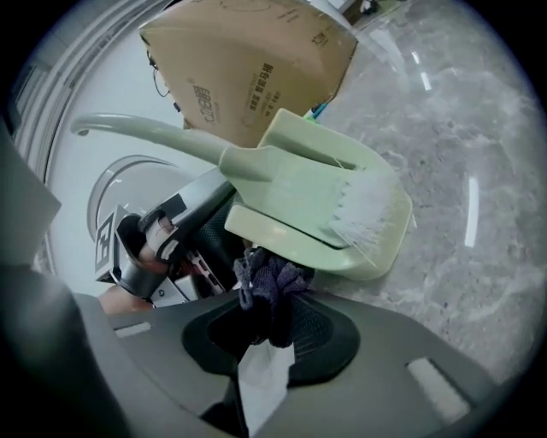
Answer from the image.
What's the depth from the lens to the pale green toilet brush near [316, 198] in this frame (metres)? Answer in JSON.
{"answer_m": 0.080}
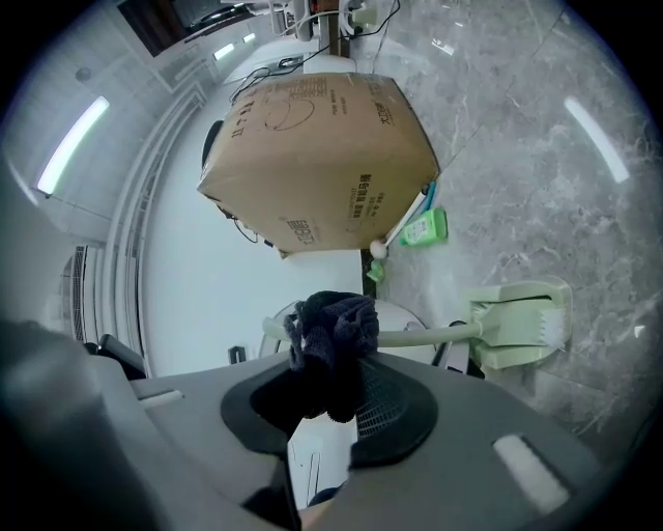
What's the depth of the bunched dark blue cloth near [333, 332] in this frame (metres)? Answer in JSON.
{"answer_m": 0.094}
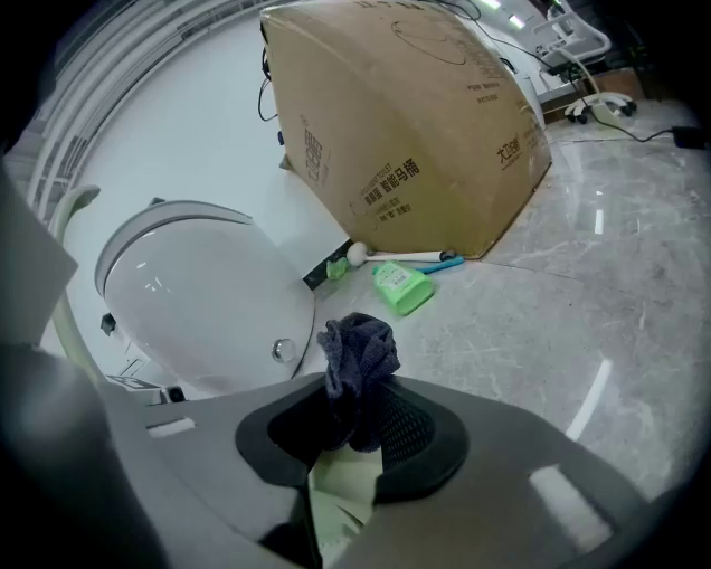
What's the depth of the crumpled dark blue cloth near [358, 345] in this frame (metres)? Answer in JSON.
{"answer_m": 0.099}
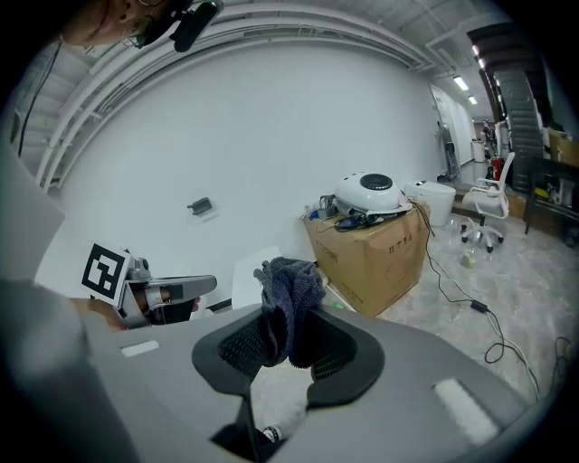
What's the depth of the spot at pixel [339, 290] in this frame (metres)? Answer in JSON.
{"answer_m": 1.050}
